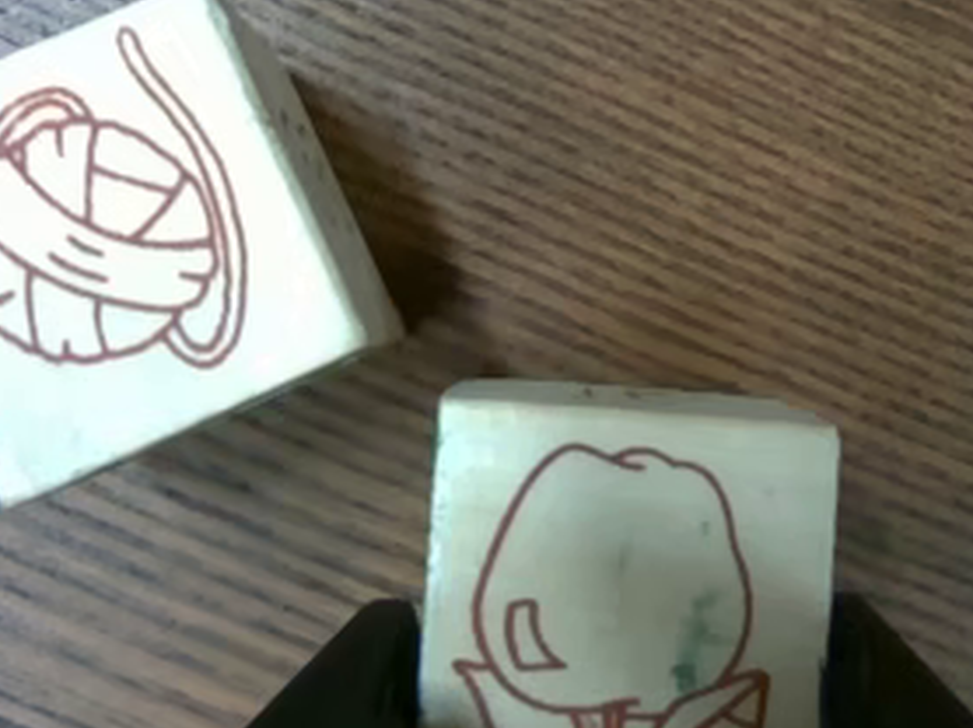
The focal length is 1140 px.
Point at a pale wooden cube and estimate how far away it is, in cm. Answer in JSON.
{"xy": [117, 236], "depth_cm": 8.3}
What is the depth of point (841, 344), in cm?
11.8
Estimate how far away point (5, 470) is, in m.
0.083
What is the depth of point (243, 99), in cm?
8.4
